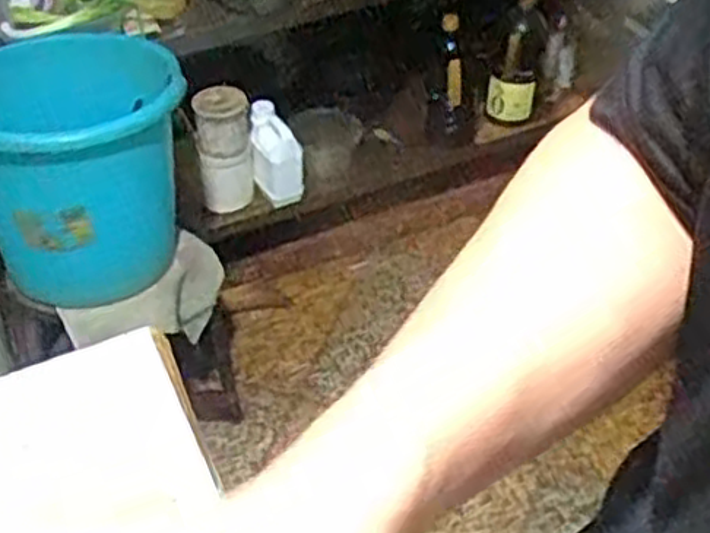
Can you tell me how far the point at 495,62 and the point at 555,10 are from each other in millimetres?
155

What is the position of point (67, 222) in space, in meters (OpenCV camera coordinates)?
(-0.420, -0.064, 1.339)

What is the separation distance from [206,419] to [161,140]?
0.60 meters

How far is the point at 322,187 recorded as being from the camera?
194.4 centimetres

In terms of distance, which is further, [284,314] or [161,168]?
[284,314]

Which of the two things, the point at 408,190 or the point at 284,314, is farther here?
the point at 408,190

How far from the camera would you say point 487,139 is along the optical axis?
6.840 ft

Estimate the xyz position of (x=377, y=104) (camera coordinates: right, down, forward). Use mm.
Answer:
(45, -335, 1943)

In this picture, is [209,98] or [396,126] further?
[396,126]

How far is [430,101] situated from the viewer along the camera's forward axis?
204.1cm

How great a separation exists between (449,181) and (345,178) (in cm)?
30.5

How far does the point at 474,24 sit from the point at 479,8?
0.241 ft

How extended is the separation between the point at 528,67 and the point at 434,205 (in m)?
0.36

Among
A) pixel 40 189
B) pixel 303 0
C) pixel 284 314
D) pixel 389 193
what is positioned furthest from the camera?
pixel 389 193

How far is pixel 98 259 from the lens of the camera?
143.3 cm

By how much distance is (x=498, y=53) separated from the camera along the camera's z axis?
6.357 ft

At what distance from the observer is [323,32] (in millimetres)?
1750

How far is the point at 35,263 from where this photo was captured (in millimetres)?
1381

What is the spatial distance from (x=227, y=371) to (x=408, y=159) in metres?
0.65

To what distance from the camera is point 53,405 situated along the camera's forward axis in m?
0.84

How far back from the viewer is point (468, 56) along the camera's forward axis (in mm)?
1971

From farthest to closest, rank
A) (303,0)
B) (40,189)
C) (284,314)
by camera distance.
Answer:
(284,314)
(303,0)
(40,189)

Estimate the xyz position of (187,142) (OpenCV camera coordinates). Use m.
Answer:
(-0.301, -0.224, 1.664)
